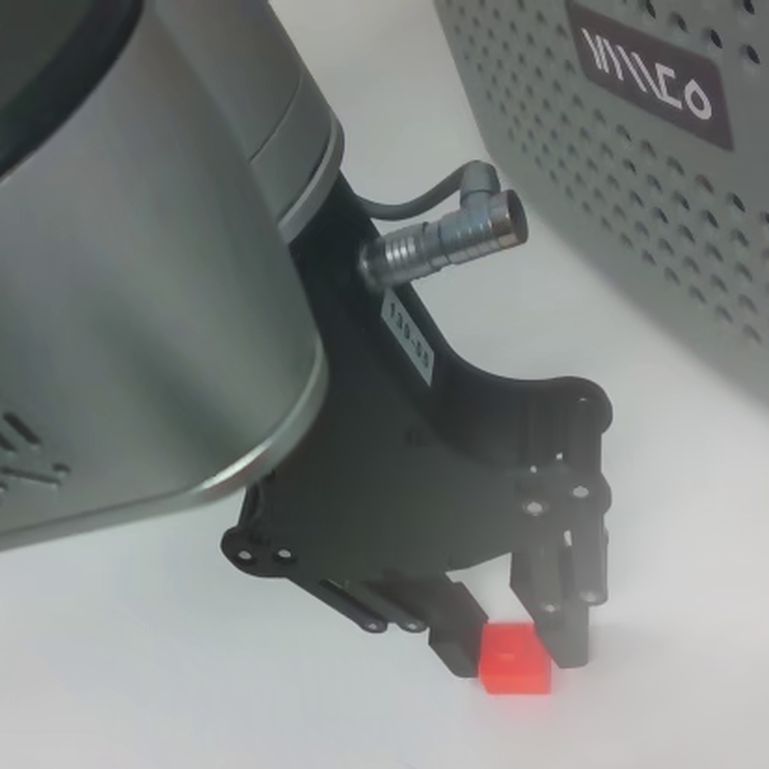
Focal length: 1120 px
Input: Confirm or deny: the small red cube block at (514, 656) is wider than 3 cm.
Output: nope
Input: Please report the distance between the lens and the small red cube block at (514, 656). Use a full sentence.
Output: From where the picture was taken, the small red cube block at (514, 656) is about 28.0 cm away.
